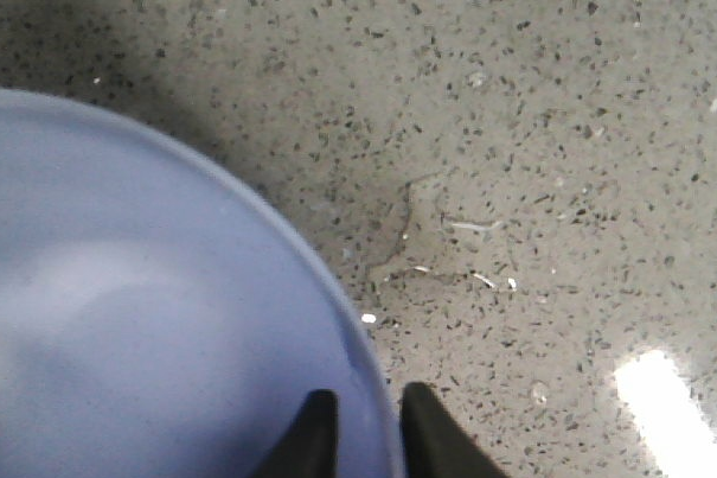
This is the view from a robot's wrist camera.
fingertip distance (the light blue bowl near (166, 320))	7.9 centimeters
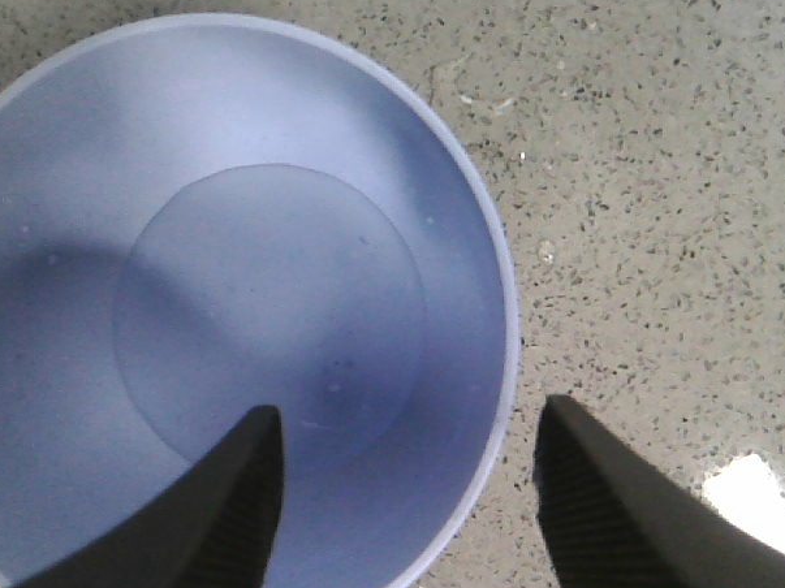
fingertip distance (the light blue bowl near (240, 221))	12.0 centimeters
